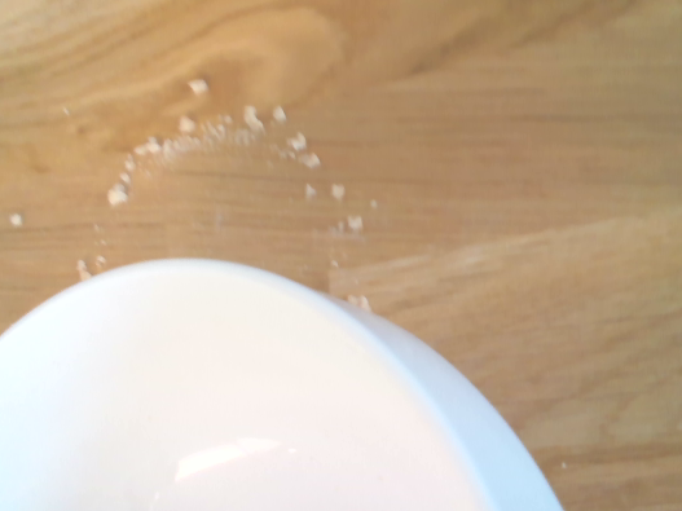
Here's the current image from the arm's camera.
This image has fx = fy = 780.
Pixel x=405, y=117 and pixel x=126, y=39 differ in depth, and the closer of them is pixel x=405, y=117.
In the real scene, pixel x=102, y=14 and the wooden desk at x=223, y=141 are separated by 6.3 cm, point to point.
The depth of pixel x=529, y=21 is 19.5 cm.
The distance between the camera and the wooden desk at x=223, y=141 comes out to 21.9 cm.
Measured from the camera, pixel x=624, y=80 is 18.5 cm away.
